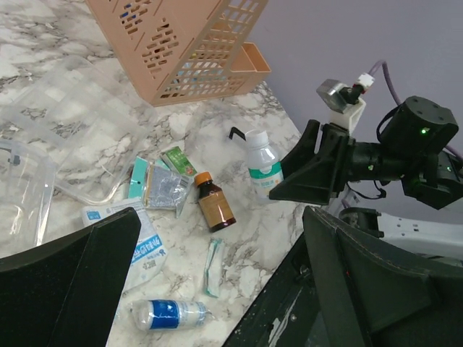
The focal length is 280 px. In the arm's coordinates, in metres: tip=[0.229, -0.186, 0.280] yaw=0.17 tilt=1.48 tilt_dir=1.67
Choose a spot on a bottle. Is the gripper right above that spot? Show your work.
Bottle: at (218, 213)
Spot straight below the gripper: (84, 295)
Error right in the image ≈ 0.155 m
Error up in the image ≈ 0.135 m
Image right, in the arm's axes = (cos(yaw), sin(yaw)) = (cos(0.17), sin(0.17)) = (0.986, 0.169)
Image up, in the arm's axes = (-sin(yaw), cos(yaw)) = (-0.169, 0.986)
Move = error right · image right + error up · image up = 0.155 · (0.986, 0.169) + 0.135 · (-0.169, 0.986) = (0.130, 0.159) m
Target = tip + move = (0.229, -0.186) + (0.130, 0.159) = (0.359, -0.027) m
Length of the move = √(0.130² + 0.159²) = 0.205 m
Lined up (within 0.02 m)? 0.205 ≥ 0.02, so no
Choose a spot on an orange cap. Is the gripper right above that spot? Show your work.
Orange cap: at (201, 177)
Spot straight below the gripper: (84, 295)
Error right in the image ≈ 0.125 m
Error up in the image ≈ 0.195 m
Image right, in the arm's axes = (cos(yaw), sin(yaw)) = (cos(0.17), sin(0.17)) = (0.986, 0.169)
Image up, in the arm's axes = (-sin(yaw), cos(yaw)) = (-0.169, 0.986)
Move = error right · image right + error up · image up = 0.125 · (0.986, 0.169) + 0.195 · (-0.169, 0.986) = (0.090, 0.213) m
Target = tip + move = (0.229, -0.186) + (0.090, 0.213) = (0.319, 0.027) m
Length of the move = √(0.090² + 0.213²) = 0.231 m
Lined up (within 0.02 m)? 0.231 ≥ 0.02, so no
